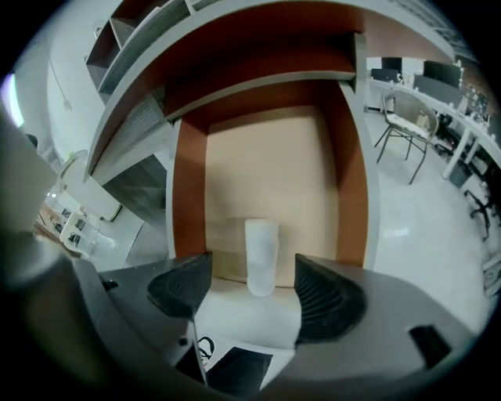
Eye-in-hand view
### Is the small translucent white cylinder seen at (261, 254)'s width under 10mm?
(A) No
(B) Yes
A

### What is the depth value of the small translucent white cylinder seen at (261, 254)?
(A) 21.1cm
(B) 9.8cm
B

